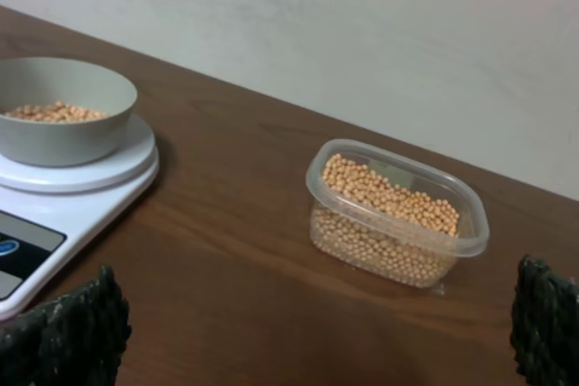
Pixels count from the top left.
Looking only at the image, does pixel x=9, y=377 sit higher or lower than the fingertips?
Pixel x=9, y=377 is lower in the image.
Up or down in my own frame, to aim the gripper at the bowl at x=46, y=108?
Go down.
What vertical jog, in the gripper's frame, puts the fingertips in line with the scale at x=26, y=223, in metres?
It's 0.076 metres down in the gripper's frame.
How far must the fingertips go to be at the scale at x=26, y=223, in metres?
Around 0.263 metres, I'd say.
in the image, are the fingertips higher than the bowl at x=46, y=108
No.
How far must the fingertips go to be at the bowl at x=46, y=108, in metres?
Around 0.354 metres, I'd say.
